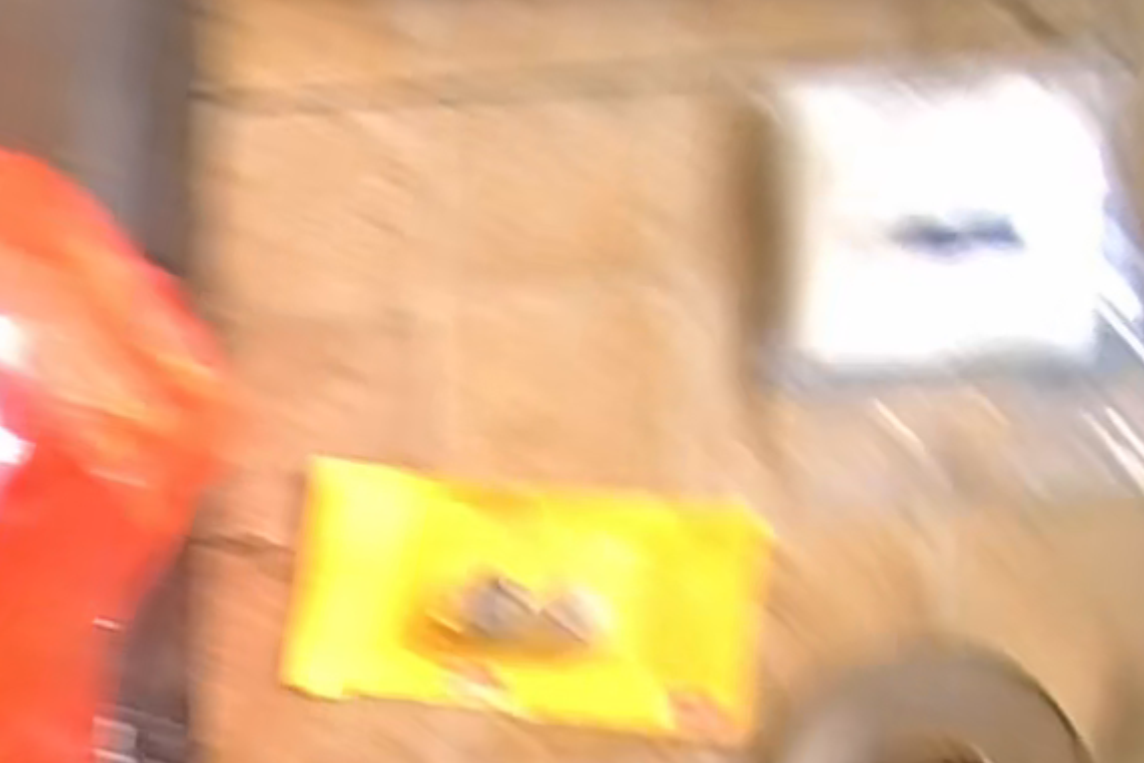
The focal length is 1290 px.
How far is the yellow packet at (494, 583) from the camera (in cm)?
51.8
